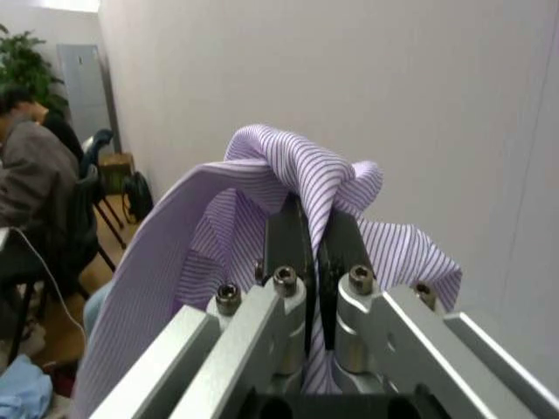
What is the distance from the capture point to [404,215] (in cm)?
61.5

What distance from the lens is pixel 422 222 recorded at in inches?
22.92

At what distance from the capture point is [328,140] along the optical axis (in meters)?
0.769
